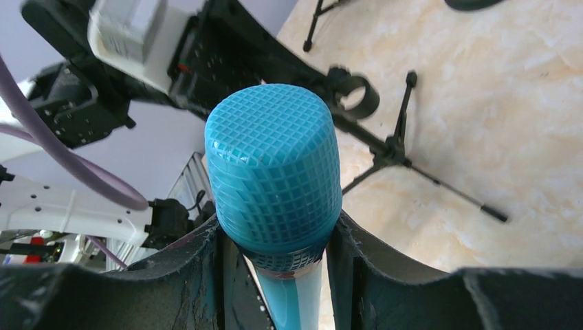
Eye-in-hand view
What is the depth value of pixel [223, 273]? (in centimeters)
9.8
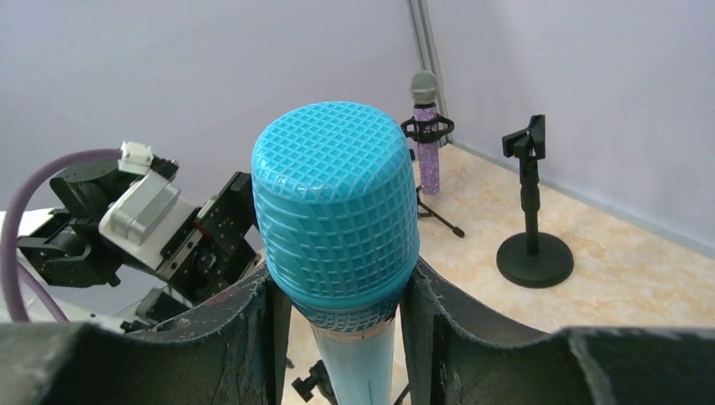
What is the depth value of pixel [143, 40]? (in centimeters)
62.0
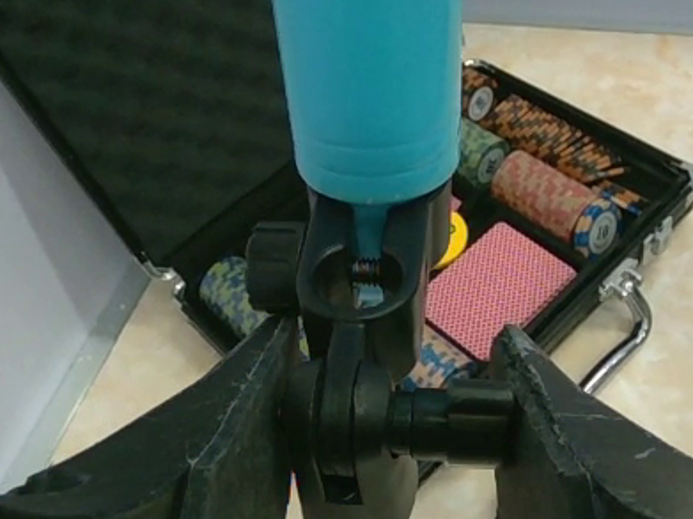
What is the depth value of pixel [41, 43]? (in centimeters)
44.8
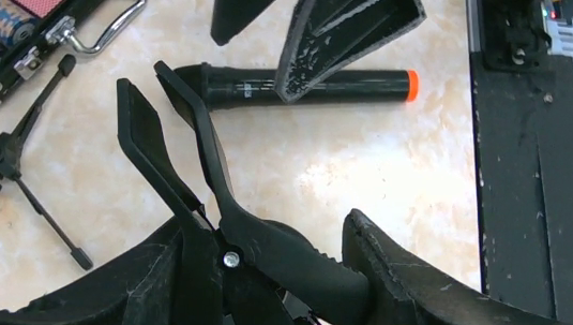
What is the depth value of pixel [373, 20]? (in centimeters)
22.9
